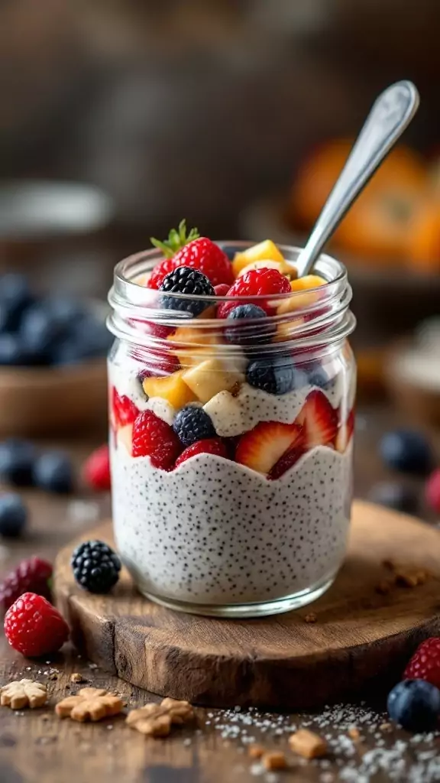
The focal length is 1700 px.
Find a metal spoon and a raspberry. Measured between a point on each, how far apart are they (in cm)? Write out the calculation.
Metal spoon: at (363, 163), depth ≈ 55.6 cm
Raspberry: at (257, 288), depth ≈ 51.5 cm
Offset across the image ≈ 5.6 cm
Depth offset = 55.6 - 51.5 = 4.1 cm
Distance = √(offset across the image² + depth offset²) = √(5.6² + 4.1²) = 6.9 cm
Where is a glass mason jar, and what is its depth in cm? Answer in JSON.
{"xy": [246, 433], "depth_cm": 51.1}
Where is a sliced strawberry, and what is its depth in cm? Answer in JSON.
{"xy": [266, 445], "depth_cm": 51.5}
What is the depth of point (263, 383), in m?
0.511
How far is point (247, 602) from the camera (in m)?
0.533
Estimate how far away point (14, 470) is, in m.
0.683
